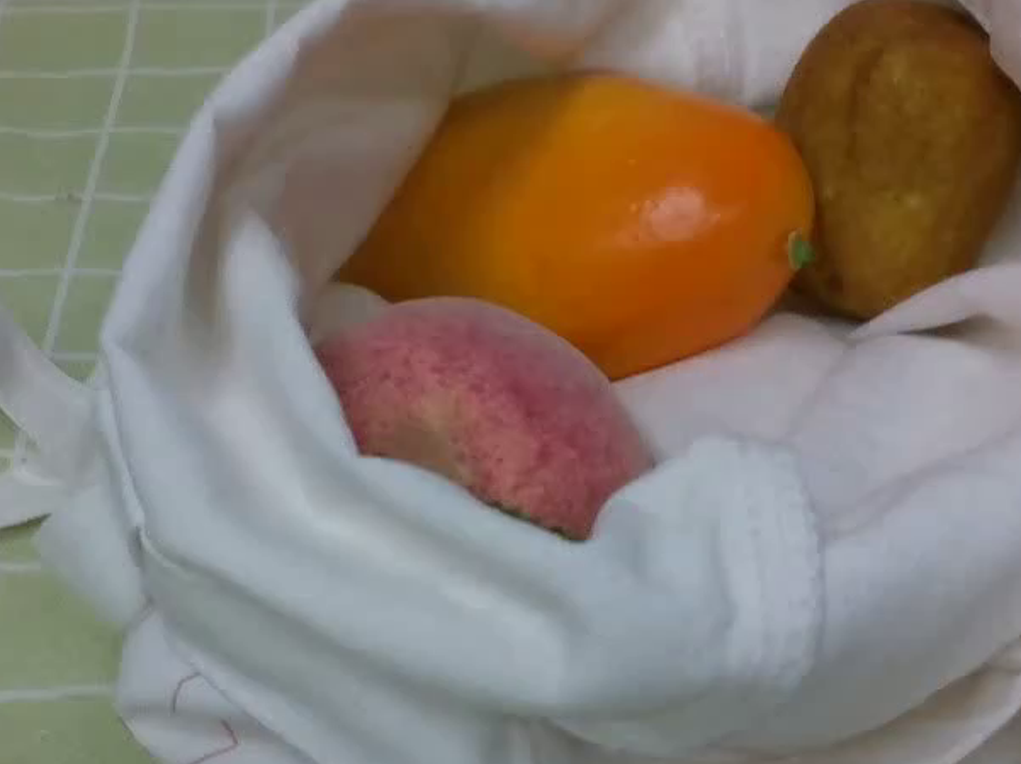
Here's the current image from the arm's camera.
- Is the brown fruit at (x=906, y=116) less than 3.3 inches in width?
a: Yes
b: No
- a
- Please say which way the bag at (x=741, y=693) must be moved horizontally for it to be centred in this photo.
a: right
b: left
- b
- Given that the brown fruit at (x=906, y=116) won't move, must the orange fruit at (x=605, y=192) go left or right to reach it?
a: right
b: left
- a
